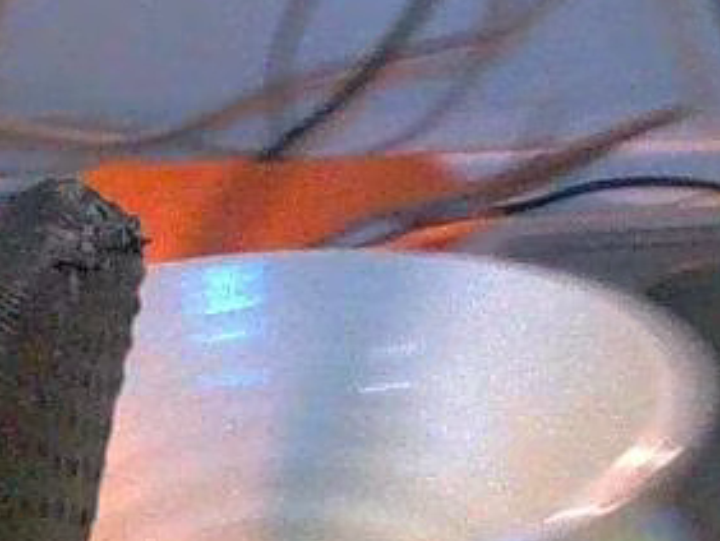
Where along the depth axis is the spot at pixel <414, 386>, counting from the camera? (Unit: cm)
25.5
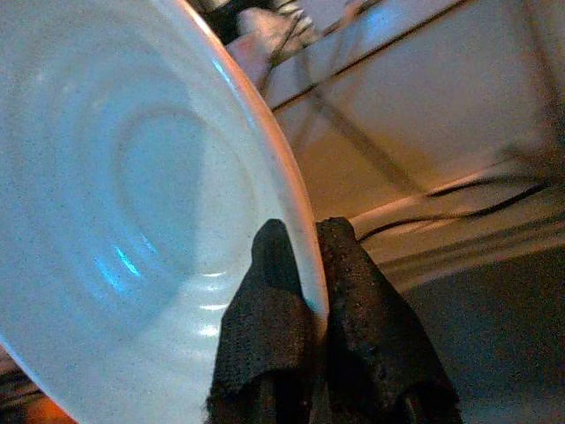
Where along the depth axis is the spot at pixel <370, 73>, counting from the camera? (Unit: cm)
34.4
